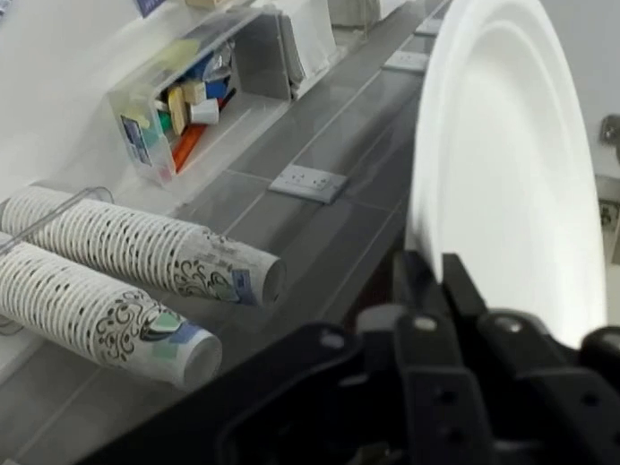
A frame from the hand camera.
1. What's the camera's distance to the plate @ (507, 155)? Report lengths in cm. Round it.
around 24 centimetres
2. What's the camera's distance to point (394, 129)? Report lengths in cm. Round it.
around 114 centimetres
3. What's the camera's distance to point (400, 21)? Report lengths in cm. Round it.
around 150 centimetres
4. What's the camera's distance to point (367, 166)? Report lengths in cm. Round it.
around 107 centimetres
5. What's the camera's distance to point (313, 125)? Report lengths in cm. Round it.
around 120 centimetres
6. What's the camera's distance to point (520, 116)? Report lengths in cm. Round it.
around 25 centimetres
